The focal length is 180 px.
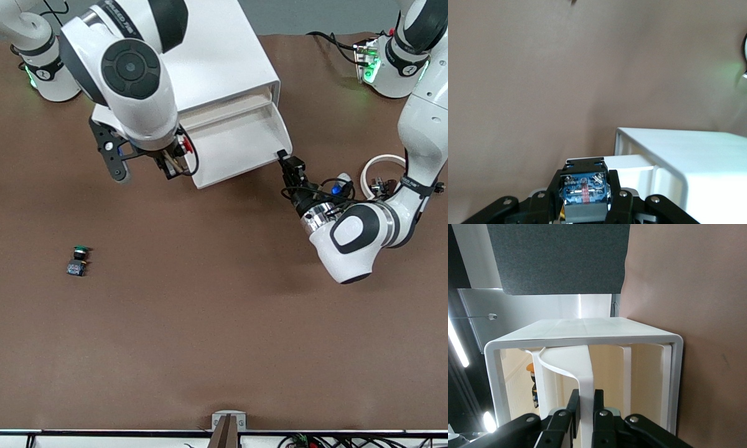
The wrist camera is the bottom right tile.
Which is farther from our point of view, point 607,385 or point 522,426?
point 607,385

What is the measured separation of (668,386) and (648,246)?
0.312 meters

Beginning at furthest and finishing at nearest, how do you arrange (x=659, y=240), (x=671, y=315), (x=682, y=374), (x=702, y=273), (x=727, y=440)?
(x=659, y=240) > (x=671, y=315) > (x=682, y=374) > (x=702, y=273) > (x=727, y=440)

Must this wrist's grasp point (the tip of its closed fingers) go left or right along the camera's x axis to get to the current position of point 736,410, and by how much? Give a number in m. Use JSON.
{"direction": "right", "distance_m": 0.158}

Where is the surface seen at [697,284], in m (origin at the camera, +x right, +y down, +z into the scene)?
(0.137, -0.075, 0.251)

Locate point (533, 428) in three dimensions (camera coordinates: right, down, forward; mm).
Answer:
(-38, 53, 105)

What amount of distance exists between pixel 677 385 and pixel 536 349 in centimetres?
22.9

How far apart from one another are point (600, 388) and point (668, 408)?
0.120 metres

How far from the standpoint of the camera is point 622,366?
0.298 meters

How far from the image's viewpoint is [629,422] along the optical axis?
0.359 feet

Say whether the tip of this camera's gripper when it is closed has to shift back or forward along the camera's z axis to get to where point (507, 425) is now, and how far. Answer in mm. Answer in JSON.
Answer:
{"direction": "back", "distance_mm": 61}

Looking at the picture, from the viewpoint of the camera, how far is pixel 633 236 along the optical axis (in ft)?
1.712

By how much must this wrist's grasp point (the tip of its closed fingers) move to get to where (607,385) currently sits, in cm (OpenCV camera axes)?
(2.6, 2.1, 15.3)

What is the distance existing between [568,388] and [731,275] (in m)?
0.247

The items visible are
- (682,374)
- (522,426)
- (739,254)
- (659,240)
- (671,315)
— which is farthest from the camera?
(659,240)

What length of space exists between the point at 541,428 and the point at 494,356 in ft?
0.596

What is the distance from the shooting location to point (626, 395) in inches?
11.65

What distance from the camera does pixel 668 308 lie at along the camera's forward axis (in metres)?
0.335

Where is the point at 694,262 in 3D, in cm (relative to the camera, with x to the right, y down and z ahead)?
(13.6, -10.7, 25.6)

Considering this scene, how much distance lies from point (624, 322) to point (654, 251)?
16.9 cm

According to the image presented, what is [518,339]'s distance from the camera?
26.3 cm

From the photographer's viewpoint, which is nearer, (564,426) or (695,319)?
(564,426)

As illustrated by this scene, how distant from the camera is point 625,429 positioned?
11.0 cm

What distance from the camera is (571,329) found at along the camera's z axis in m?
0.349

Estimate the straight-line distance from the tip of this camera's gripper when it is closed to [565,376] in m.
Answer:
0.105

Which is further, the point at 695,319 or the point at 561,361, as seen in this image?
the point at 695,319

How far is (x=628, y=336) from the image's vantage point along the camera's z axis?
0.892 ft
